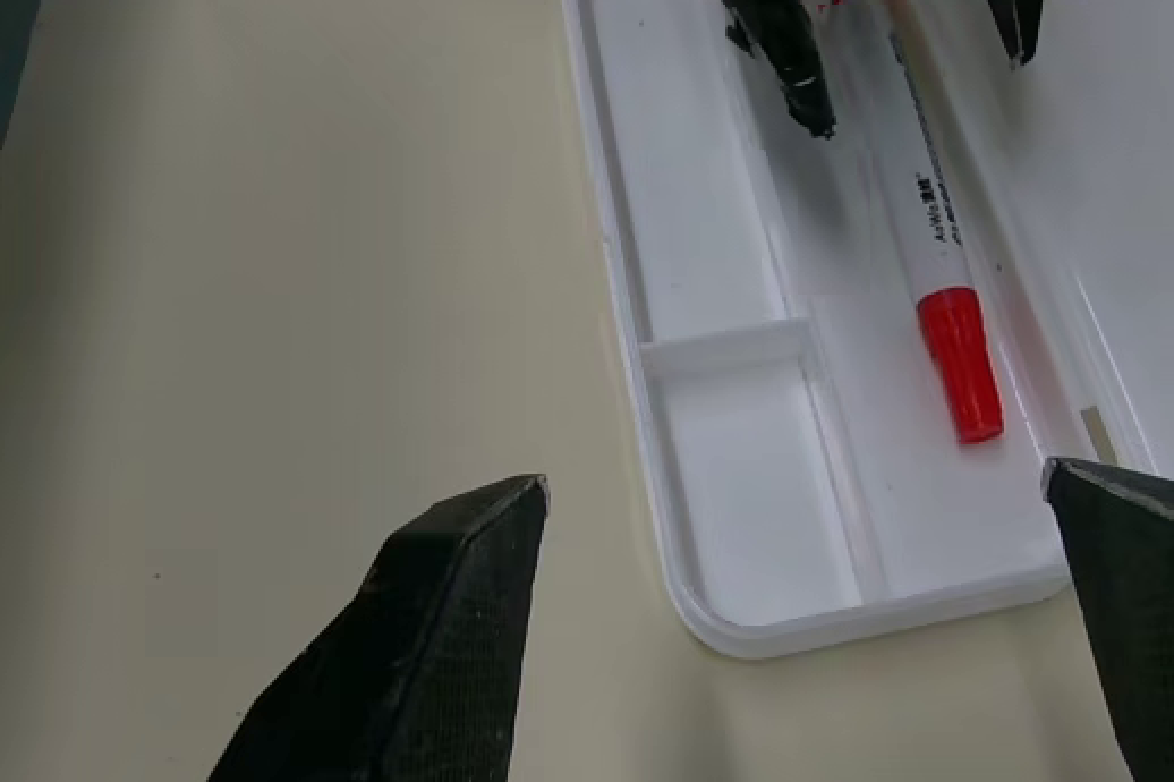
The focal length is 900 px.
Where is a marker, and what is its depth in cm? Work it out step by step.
Pixel: (914, 187)
Edge pixels: (891, 214), (948, 198)
Apparent size = sqrt((948 - 891)^2 + (214 - 198)^2) = 59 px
True size ≈ 1.3 cm
Distance = focal length * true size / apparent size = 900 * 1.3 / 59 = 19.8 cm
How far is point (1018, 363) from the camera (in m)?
0.192
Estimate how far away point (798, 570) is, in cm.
17.9
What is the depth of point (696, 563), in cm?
17.9
